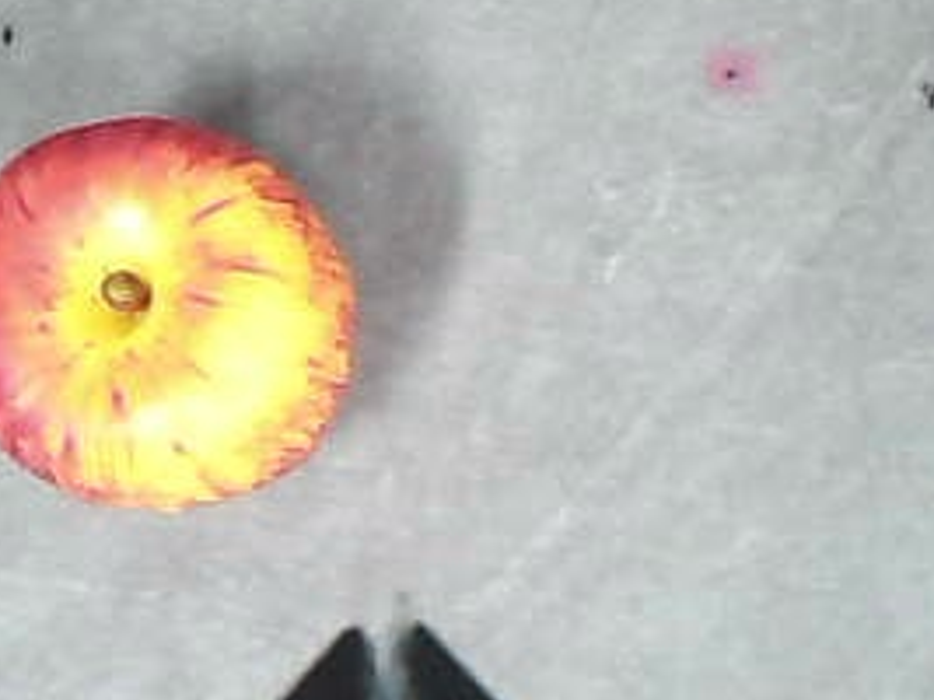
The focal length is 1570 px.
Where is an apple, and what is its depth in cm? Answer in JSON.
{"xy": [148, 295], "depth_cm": 28.4}
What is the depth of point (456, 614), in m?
0.330
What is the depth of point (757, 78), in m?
0.319
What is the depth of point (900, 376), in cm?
30.9
